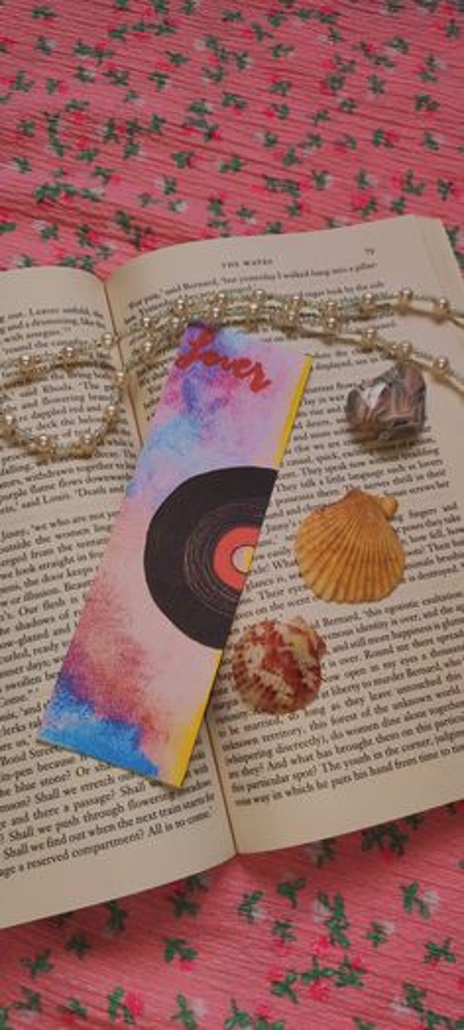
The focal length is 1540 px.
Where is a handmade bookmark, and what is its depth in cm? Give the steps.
Location: (177, 557)
Opposite edges: (107, 761), (248, 337)
Size in pixels = sqrt((248 - 107)^2 + (761 - 337)^2) = 447 px
Actual size ≈ 15.0 cm
Distance from the camera = focal length * actual size / size in pixels = 1540 * 15.0 / 447 = 51.7 cm
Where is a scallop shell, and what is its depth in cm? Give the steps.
Location: (350, 549)
Opposite edges: (325, 600), (378, 498)
Size in pixels = sqrt((378 - 325)^2 + (600 - 498)^2) = 115 px
Actual size ≈ 3.9 cm
Distance from the camera = focal length * actual size / size in pixels = 1540 * 3.9 / 115 = 52.2 cm
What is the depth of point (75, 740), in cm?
49.1
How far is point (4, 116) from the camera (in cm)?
61.3
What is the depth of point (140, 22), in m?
0.639
